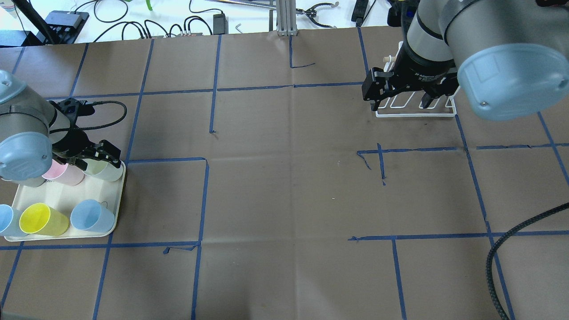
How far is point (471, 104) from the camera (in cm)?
29.3
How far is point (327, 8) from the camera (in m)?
1.22
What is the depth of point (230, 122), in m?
0.94
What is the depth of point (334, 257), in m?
0.77
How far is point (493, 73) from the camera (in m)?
0.26
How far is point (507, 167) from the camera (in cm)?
83.3
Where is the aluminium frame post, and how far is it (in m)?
(286, 26), 1.032 m
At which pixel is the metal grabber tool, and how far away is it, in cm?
(311, 12), 120.9 cm
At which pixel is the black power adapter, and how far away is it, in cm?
(220, 21), 121.7 cm
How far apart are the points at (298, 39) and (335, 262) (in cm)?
72.5
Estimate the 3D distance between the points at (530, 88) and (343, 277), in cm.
60.2
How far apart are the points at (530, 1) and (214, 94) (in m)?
0.84
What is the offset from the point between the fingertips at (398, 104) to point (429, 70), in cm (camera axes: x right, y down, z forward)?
-1.6, -1.8, -15.7
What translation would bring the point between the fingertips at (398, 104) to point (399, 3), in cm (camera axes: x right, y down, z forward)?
-4.3, -12.9, -11.9
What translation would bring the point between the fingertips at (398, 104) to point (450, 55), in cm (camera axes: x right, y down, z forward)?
-0.1, -2.9, -18.4
